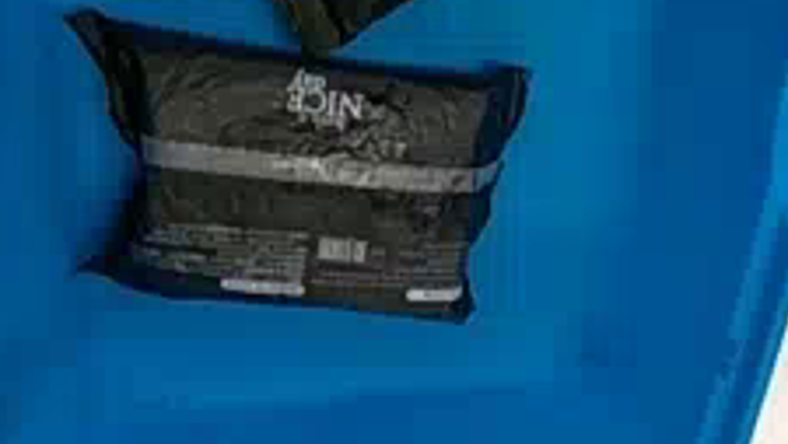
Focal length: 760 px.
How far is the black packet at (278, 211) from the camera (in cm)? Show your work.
Actual size ≈ 7.5 cm
Endpoints: (267, 301), (298, 58)
Size in the image = √((298 - 267)² + (301 - 58)²) = 245 px
Distance = focal length · actual size / size in the image = 760 · 7.5 / 245 = 23.3 cm
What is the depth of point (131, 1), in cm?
21.2
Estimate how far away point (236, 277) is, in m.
0.23
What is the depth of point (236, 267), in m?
0.23
